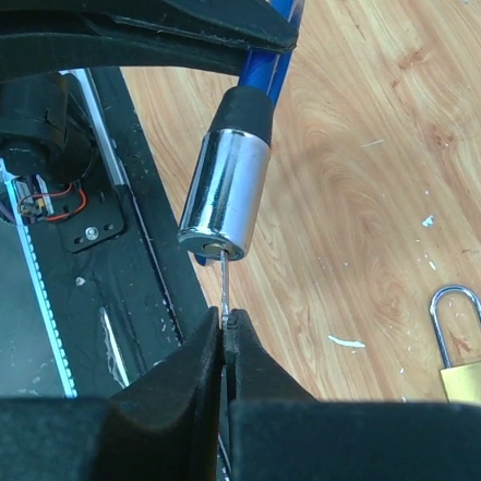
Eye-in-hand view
Suppose the brass padlock and the chrome cylinder at (224, 195) swapped positions. From the camera's view, which side of the brass padlock would the chrome cylinder at (224, 195) sit on, left or right?
Right.
Should a planner that only sees the left half of the picture be able to grasp the brass padlock?
No.
Considering only the brass padlock and the chrome cylinder at (224, 195), is the chrome cylinder at (224, 195) in the foreground or the background?
The foreground.
Were both items moved onto the same ray from the camera without changing their distances, which would be the occluder, the chrome cylinder at (224, 195) or the brass padlock?
The chrome cylinder.
